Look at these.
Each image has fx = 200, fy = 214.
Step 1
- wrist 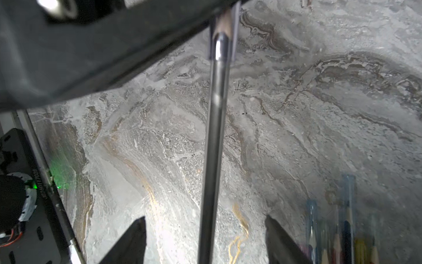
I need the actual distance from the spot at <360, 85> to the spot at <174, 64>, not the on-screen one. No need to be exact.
23cm
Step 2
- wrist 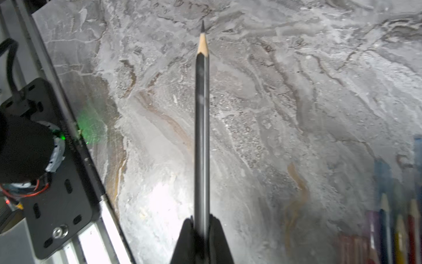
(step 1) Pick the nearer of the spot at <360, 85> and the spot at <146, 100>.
the spot at <360, 85>
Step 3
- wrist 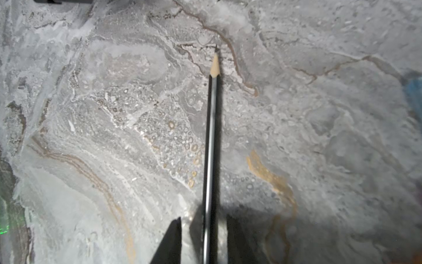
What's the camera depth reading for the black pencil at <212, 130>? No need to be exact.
11cm
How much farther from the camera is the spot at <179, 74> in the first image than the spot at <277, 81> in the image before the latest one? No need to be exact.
5cm
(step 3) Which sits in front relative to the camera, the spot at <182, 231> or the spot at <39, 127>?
the spot at <182, 231>
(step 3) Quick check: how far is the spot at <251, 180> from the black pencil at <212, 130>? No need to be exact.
3cm
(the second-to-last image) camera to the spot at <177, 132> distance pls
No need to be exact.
22cm
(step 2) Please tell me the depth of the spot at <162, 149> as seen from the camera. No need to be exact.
21cm
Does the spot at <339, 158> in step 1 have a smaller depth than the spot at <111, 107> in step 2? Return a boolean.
true
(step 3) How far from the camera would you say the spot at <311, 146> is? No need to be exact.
9cm
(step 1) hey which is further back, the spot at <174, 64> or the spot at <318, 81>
the spot at <174, 64>
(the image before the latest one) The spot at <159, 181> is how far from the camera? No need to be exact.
21cm
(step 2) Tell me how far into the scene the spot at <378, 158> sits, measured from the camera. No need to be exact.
18cm
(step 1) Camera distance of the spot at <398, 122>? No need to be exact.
20cm
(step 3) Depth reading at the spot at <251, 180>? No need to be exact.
10cm
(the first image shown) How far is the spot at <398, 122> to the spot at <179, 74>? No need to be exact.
25cm
